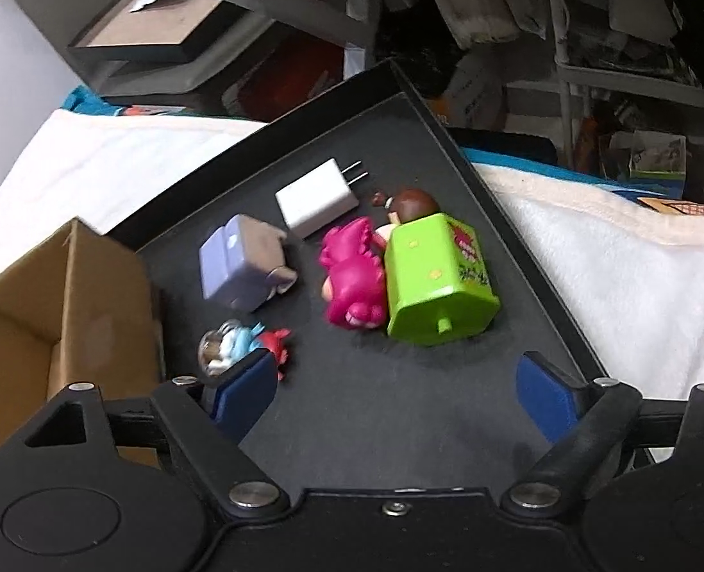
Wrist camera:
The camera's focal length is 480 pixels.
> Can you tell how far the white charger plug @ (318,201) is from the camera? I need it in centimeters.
That's 30.6cm.
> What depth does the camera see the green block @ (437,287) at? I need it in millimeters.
Roughly 214mm.
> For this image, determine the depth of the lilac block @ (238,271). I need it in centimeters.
It's about 27.9cm away.
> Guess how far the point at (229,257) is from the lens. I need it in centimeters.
Roughly 28.4cm.
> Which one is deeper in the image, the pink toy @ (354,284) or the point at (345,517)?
That would be the pink toy @ (354,284).
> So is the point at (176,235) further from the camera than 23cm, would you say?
yep
